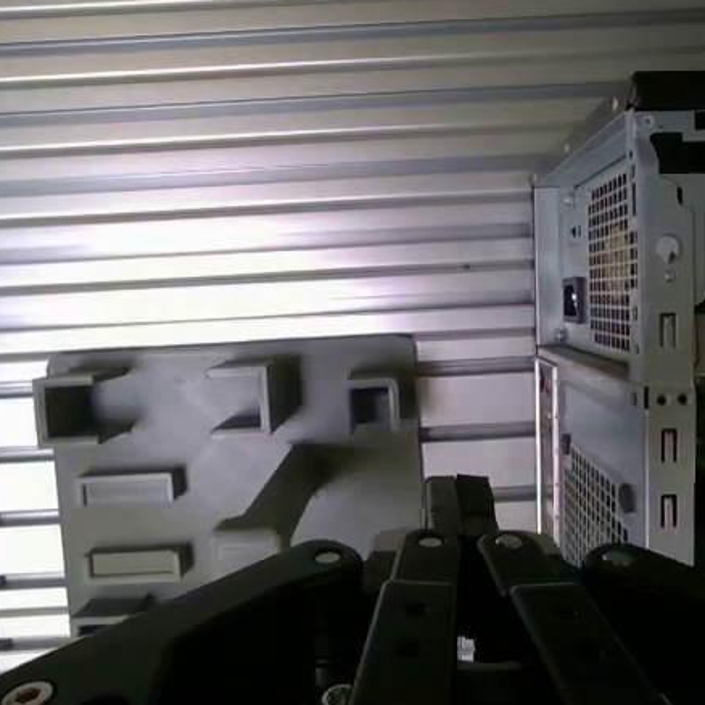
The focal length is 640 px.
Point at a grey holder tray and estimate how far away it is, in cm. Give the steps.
Location: (206, 457)
Edges: (61, 494), (421, 473)
Size in pixels = √((421 - 61)² + (494 - 473)²) = 361 px
Actual size ≈ 21.4 cm
Depth = focal length × actual size / size in pixels = 640 × 21.4 / 361 = 37.9 cm
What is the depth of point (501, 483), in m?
0.381
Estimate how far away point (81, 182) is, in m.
0.370
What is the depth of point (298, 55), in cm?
36.3
